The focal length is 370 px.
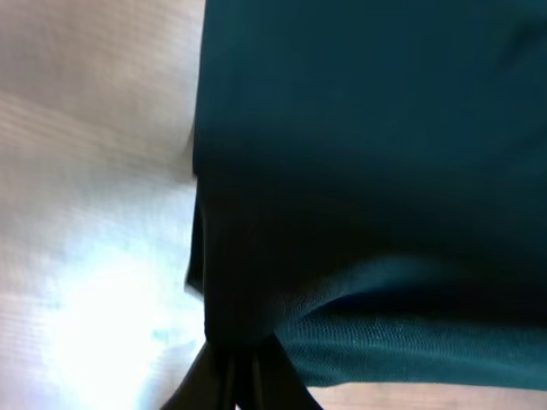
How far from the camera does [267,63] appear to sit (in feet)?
0.906

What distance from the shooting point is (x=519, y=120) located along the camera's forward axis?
0.337 meters

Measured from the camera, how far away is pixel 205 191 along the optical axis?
295mm

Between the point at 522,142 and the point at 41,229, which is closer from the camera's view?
the point at 41,229

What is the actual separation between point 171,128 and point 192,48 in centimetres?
6.0

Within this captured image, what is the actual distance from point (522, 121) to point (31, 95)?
398 mm

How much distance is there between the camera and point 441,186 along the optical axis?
334mm

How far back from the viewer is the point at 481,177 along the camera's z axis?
1.127 ft

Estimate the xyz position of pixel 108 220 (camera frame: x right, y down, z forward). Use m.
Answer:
(-0.134, 0.013, 0.291)

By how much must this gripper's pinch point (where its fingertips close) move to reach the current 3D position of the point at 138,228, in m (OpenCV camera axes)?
(-0.103, -0.015, 0.204)

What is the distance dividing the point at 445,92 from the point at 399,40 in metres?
0.061

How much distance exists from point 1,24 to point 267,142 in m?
0.199

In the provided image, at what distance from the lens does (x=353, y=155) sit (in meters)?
0.312

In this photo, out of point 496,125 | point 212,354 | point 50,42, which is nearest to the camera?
point 212,354

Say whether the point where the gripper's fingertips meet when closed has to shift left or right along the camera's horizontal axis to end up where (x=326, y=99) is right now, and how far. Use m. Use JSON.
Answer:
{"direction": "right", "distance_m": 0.050}

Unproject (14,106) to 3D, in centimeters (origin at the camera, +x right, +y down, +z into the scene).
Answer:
(-18.5, -7.1, 24.8)

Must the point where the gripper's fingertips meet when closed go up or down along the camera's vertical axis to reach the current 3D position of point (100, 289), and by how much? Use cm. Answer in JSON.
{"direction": "down", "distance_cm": 4.0}

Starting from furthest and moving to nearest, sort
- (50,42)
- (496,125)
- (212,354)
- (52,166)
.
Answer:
(496,125) → (52,166) → (50,42) → (212,354)

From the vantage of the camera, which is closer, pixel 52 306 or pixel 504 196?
pixel 52 306

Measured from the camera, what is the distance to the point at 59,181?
272 millimetres

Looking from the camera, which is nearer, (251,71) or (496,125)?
(251,71)

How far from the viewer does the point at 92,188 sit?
0.280m

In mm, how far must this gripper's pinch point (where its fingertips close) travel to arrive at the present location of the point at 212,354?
25

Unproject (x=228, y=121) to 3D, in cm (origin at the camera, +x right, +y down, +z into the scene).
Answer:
(-3.5, -6.4, 28.0)

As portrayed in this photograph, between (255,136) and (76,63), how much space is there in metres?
0.138

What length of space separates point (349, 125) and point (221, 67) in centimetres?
11.2

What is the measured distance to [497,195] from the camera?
35.1 centimetres
